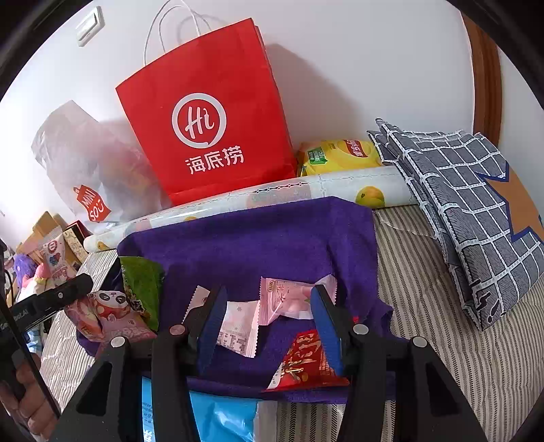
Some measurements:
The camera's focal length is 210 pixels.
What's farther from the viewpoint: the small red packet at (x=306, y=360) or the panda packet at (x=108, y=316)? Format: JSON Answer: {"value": "panda packet"}
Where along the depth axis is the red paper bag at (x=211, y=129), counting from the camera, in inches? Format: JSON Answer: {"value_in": 9.8}
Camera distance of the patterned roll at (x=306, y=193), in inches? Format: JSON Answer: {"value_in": 9.8}
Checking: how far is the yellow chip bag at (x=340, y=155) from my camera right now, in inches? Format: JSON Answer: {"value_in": 11.7}
